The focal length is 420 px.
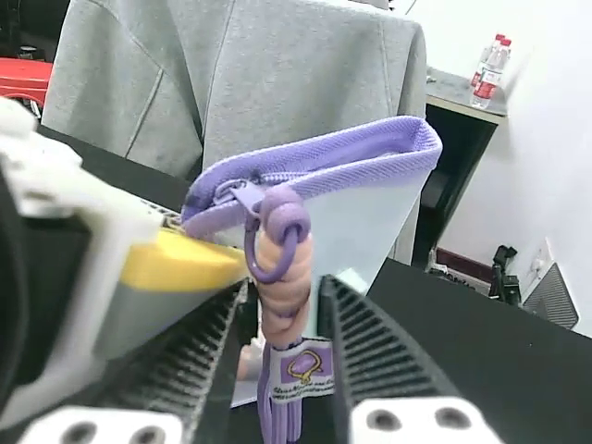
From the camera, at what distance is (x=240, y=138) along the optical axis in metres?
0.604

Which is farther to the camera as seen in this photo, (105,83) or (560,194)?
(560,194)

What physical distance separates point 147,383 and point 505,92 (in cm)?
173.5

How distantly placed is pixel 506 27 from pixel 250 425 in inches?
66.14

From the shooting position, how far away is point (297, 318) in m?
0.135

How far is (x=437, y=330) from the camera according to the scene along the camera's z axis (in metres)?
0.377

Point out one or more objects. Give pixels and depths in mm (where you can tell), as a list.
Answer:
- pouch [371, 203]
- grey garment [231, 83]: 569 mm
- charm [277, 296]: 128 mm

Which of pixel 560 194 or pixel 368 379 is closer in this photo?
pixel 368 379

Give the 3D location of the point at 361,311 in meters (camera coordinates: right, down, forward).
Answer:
(0.019, 0.026, 0.115)

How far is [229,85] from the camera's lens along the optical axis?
571mm

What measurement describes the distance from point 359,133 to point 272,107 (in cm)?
44.0

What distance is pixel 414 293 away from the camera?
1.355ft

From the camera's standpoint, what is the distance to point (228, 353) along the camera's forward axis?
0.103 meters

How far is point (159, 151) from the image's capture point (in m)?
0.633

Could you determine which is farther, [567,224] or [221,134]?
[567,224]

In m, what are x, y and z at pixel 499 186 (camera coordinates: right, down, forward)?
(0.806, -0.118, 1.622)

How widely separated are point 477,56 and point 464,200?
0.551 m

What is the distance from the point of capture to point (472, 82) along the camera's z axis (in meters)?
1.570
